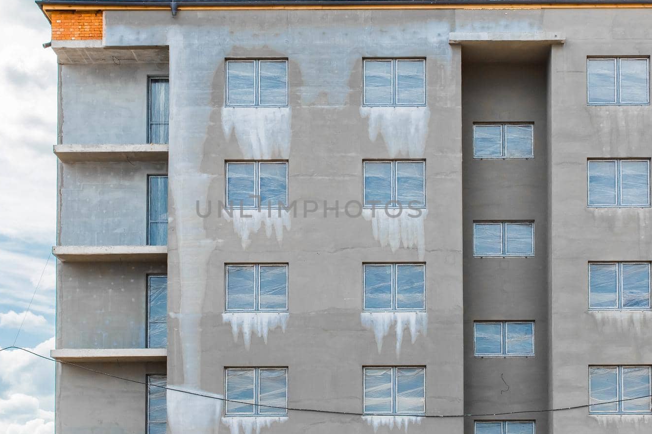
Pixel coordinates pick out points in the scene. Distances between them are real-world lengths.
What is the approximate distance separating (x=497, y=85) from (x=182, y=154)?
1001 cm

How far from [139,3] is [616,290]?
1645 cm

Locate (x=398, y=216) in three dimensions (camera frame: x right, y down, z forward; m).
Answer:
(2.10, -0.03, 26.19)

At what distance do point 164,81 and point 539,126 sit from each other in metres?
11.8

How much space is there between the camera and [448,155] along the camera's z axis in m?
26.3

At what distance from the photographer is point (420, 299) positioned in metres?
26.1

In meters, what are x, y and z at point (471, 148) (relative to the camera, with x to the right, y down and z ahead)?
(4.51, -2.11, 27.92)

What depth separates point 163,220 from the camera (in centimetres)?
2798

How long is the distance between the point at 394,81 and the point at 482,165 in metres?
3.89

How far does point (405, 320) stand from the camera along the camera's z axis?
1018 inches

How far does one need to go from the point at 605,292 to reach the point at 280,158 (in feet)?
33.4

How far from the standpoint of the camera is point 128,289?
90.7 ft

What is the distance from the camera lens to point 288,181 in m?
26.3

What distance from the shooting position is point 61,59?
92.4ft

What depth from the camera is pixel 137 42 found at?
1058 inches

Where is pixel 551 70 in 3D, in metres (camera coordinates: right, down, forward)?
(6.68, -4.35, 26.82)

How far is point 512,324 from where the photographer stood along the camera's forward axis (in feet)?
89.9

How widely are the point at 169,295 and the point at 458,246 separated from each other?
8.45 metres
